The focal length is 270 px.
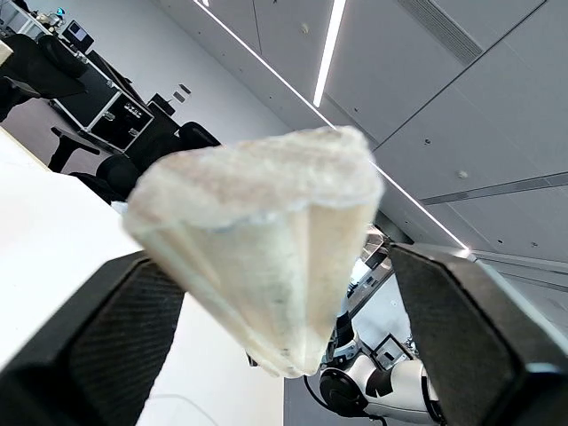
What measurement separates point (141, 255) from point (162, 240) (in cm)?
1.1

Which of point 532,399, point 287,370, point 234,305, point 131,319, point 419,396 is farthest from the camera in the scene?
point 419,396

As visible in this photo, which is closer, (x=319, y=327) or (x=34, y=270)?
(x=319, y=327)

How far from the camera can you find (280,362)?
11.9cm

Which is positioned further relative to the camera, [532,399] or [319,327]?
[319,327]

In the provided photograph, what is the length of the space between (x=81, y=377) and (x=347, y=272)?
72 mm

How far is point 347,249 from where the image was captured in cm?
8.2

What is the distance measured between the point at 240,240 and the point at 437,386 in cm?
6.3

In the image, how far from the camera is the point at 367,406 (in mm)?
389

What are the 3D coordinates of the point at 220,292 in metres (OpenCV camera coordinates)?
(-0.021, 0.019, 0.082)

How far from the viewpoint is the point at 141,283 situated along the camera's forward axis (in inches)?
2.69

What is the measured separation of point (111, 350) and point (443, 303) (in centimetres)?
7.6

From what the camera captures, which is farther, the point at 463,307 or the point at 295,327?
the point at 295,327

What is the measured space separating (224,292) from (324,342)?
0.053 metres

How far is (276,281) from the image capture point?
0.079m

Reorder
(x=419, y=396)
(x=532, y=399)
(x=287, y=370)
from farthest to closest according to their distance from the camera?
(x=419, y=396)
(x=287, y=370)
(x=532, y=399)

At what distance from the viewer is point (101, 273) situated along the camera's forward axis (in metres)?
0.068

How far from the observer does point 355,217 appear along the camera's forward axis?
76mm

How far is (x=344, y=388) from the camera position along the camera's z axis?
403 mm

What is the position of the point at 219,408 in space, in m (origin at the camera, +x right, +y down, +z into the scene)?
(-0.104, 0.261, 0.397)

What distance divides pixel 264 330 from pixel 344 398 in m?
0.388

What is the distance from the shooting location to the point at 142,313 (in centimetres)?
6.8

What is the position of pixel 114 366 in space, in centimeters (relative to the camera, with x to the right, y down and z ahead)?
(-3.9, 3.0, 5.9)
